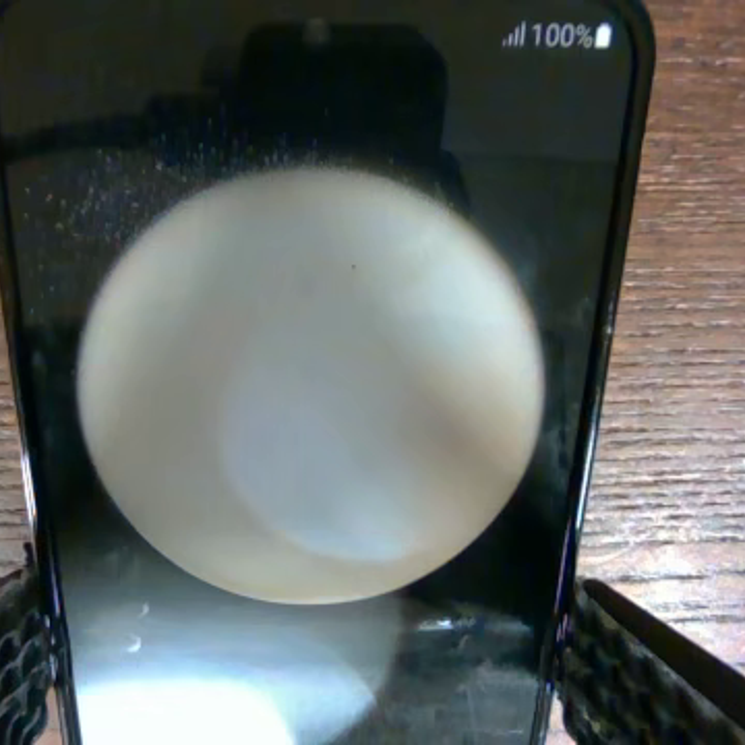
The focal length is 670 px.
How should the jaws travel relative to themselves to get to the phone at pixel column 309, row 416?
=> left 0.1 cm; up 2.9 cm; forward 0.5 cm
